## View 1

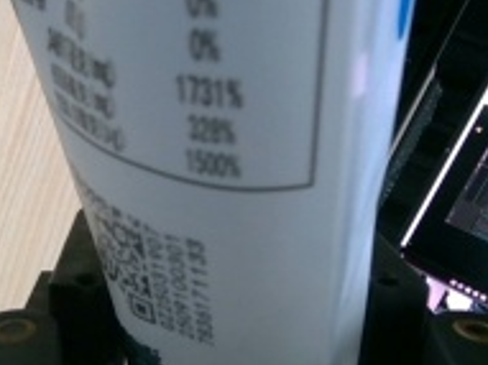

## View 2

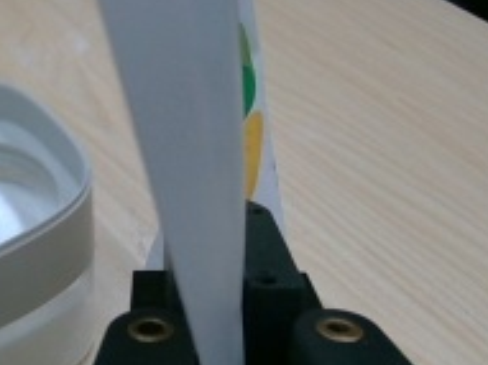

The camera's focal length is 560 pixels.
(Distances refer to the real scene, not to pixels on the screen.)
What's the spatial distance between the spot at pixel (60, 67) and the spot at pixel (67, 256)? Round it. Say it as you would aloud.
Nine inches.
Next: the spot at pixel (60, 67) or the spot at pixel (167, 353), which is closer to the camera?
The spot at pixel (167, 353).
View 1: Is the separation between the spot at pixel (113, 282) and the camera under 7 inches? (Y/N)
Y.
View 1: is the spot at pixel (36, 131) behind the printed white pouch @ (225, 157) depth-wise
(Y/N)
Y.
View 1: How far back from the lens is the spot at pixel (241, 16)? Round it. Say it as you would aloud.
Two inches.
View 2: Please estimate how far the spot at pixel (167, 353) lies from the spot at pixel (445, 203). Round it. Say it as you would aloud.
Twelve inches.
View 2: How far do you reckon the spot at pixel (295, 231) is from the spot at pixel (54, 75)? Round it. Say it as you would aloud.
Seven inches.
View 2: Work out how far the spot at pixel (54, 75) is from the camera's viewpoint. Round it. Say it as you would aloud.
Fourteen inches.
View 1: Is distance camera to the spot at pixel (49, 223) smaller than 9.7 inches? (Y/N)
N.
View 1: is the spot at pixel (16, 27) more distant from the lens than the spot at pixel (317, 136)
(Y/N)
Y.
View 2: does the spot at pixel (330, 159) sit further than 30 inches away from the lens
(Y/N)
N.
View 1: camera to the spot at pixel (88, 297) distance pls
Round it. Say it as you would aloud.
Three inches.
